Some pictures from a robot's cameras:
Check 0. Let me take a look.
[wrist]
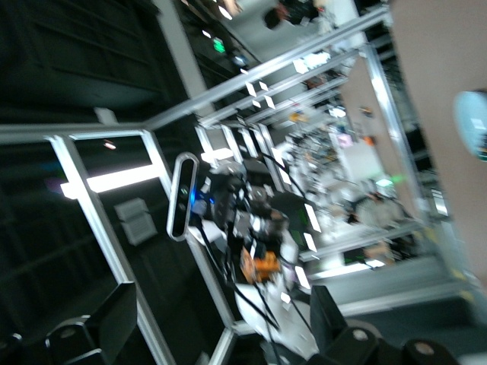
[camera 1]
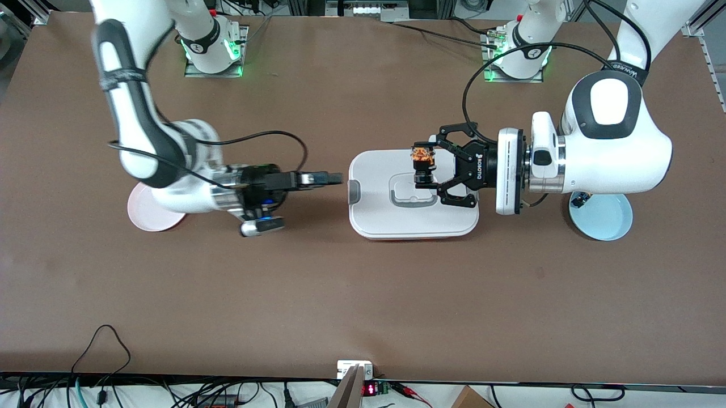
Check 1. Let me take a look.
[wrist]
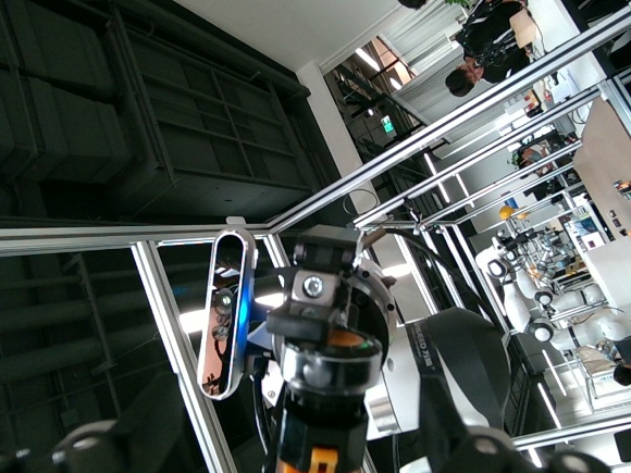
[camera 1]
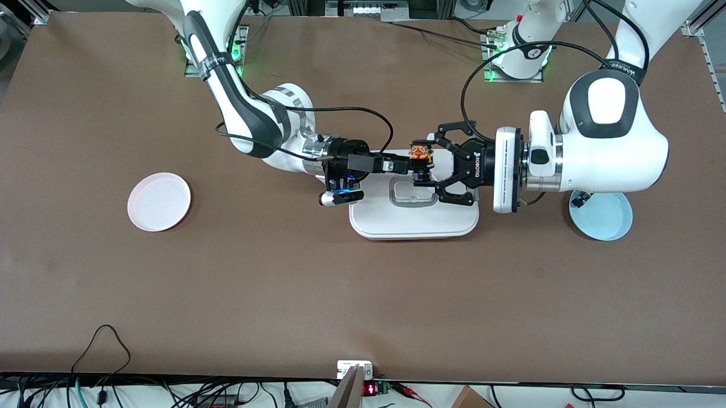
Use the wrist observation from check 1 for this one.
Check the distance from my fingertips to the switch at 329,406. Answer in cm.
2.3 cm

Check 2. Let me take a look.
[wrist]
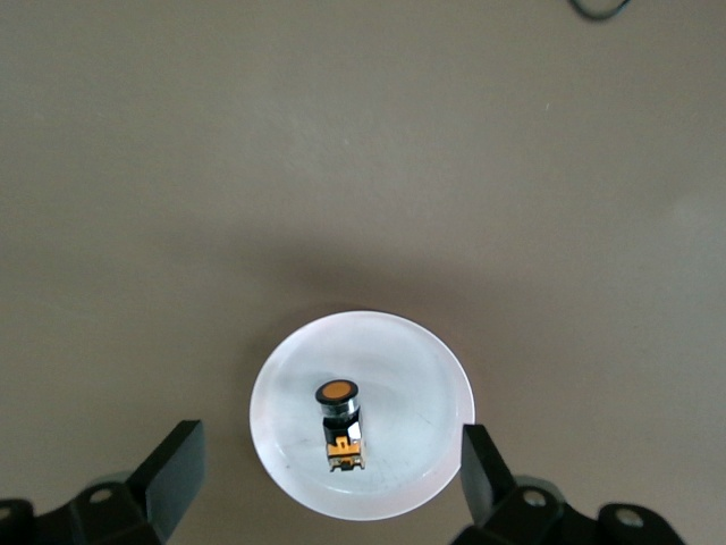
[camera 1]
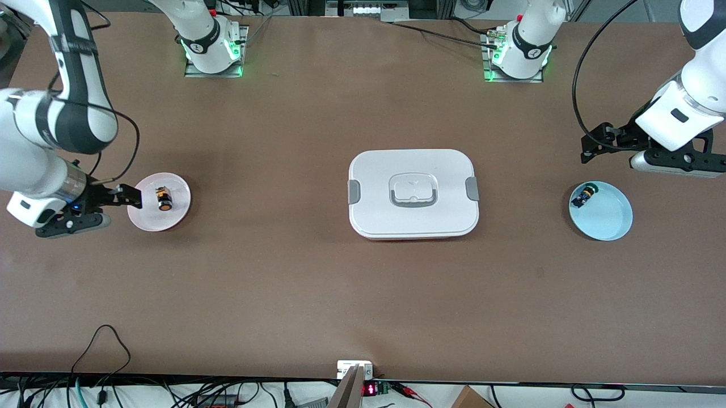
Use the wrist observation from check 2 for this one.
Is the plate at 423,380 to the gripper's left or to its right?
Right

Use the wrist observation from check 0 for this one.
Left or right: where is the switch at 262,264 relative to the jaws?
Right

